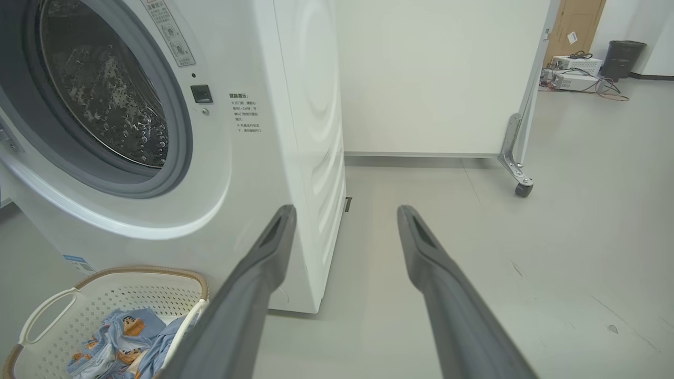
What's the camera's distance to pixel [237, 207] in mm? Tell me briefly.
That's 377 mm.
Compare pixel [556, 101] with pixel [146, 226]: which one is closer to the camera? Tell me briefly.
Pixel [146, 226].
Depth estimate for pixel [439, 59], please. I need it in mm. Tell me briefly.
Around 802 mm.
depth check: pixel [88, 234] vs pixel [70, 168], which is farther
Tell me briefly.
I'd go with pixel [88, 234].
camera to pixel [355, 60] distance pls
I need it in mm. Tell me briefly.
About 835 mm from the camera.
